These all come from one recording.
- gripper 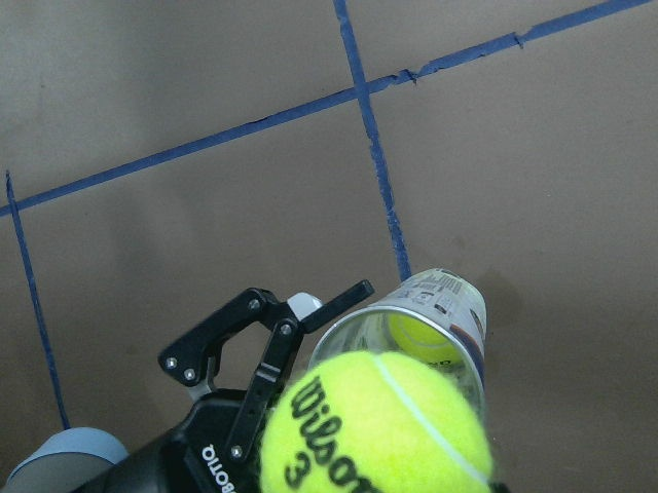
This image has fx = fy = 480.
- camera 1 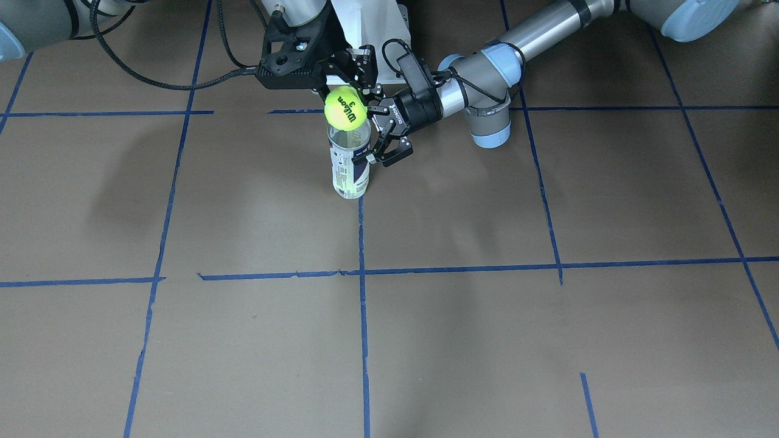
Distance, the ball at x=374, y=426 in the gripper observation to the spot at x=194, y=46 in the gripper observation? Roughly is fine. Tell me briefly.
That's roughly 41 cm.
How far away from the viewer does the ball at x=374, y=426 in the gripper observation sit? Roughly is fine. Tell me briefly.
Its depth is about 13 cm.
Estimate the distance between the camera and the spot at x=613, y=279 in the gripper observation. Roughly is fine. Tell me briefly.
36 cm or so.
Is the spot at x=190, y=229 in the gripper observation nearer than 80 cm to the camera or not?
Yes
